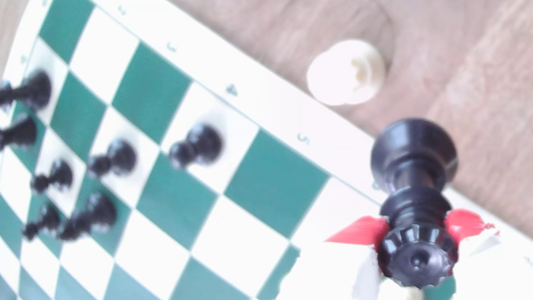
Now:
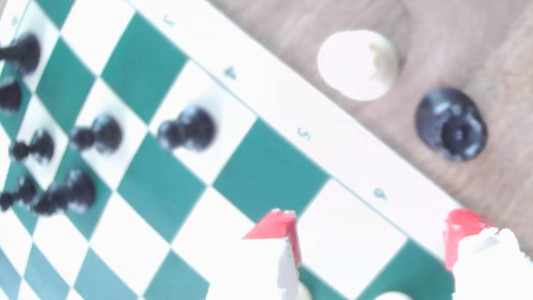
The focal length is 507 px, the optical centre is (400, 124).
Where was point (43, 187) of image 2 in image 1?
[66, 213]
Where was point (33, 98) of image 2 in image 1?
[48, 131]
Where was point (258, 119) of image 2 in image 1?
[260, 129]
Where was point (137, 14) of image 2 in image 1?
[142, 43]
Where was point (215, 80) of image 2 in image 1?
[218, 98]
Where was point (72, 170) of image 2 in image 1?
[92, 194]
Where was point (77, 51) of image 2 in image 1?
[87, 83]
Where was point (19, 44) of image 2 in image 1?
[30, 82]
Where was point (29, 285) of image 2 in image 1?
out of view
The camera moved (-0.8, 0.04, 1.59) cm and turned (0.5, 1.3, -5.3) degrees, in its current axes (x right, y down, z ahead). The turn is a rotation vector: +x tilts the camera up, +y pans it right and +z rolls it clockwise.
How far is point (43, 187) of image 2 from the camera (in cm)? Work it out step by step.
In image 1: (66, 213)
Lens distortion: too large to triangulate
Depth by eye ≈ 19.8 cm
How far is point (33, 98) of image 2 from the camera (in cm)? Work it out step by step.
In image 1: (48, 131)
Lens distortion: too large to triangulate
Depth by eye ≈ 19.5 cm
